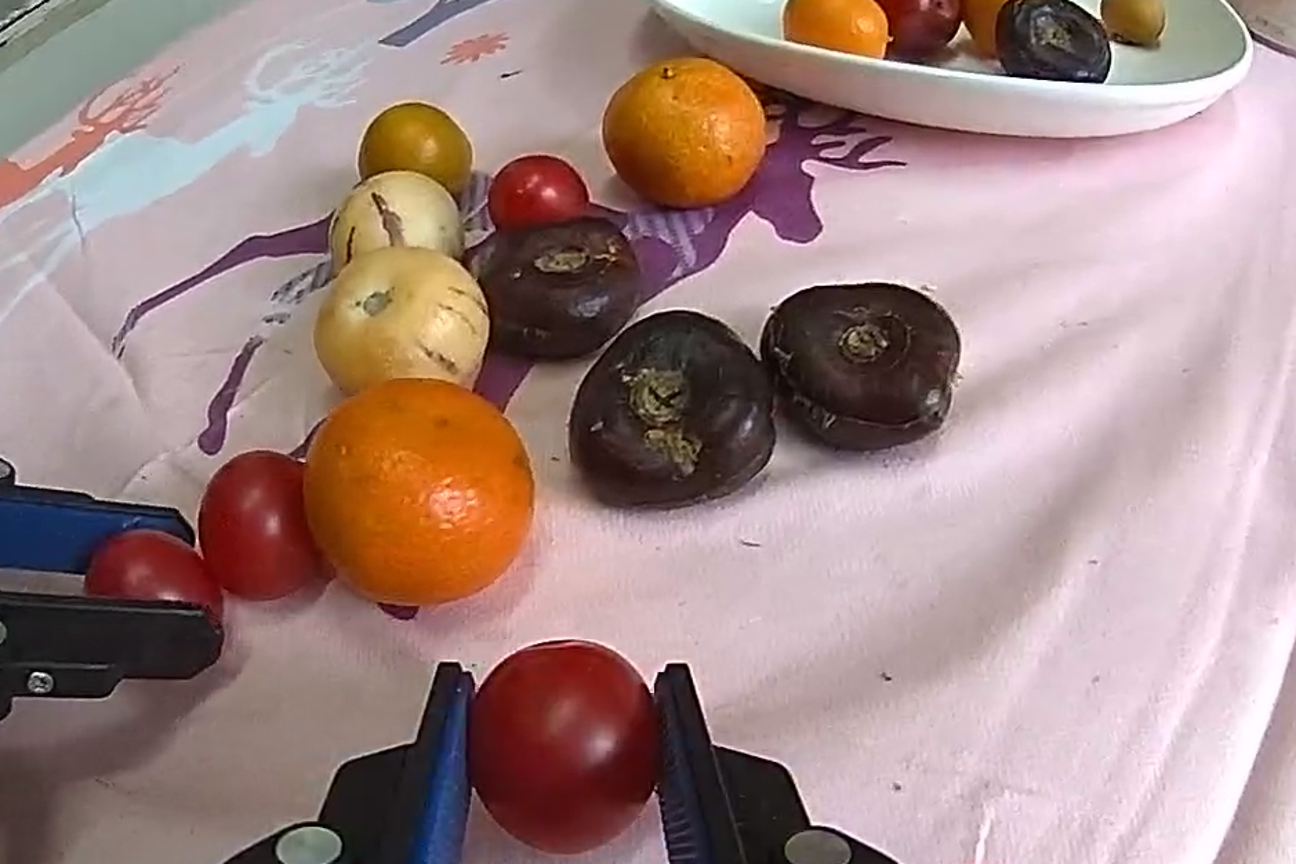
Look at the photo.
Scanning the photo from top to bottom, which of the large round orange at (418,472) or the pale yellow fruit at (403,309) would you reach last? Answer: the large round orange
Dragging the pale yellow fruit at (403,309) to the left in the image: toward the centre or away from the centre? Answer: away from the centre
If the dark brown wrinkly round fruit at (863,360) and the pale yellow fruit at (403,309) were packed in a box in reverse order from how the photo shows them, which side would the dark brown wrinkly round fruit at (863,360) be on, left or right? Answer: left
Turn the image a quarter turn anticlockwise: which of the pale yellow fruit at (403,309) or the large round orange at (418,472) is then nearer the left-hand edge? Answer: the pale yellow fruit
